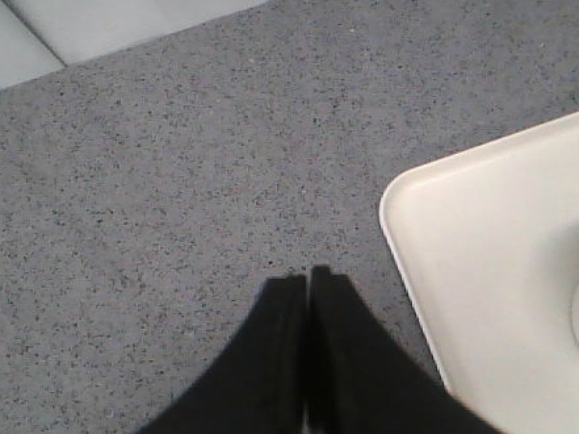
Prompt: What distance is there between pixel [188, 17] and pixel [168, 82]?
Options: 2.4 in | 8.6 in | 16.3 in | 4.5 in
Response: 2.4 in

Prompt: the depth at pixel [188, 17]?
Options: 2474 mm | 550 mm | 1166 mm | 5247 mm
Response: 550 mm

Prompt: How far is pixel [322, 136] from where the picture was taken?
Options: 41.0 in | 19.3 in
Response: 19.3 in

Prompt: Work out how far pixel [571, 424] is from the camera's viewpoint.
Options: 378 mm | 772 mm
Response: 378 mm

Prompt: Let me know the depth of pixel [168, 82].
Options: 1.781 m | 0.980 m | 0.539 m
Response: 0.539 m

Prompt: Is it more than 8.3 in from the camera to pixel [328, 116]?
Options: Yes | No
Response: Yes

